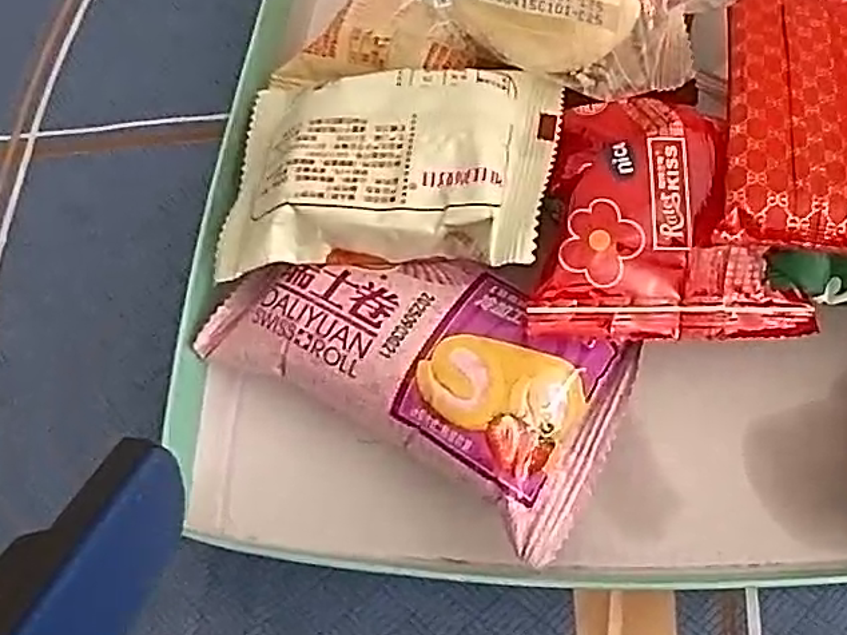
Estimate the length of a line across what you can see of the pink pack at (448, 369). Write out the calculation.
Physical size ≈ 9.2 cm
Edges: (286, 266), (599, 465)
Size in pixels = √((599 - 286)² + (465 - 266)²) = 371 px
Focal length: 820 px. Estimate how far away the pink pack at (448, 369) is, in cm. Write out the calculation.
Distance from the camera = focal length × physical size / size in pixels = 820 × 9.2 / 371 = 20.3 cm
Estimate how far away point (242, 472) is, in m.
0.210
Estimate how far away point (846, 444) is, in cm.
20.5
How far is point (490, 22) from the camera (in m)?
0.208
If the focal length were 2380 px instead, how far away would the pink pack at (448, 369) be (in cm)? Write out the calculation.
Distance from the camera = focal length × physical size / size in pixels = 2380 × 9.2 / 371 = 59.0 cm
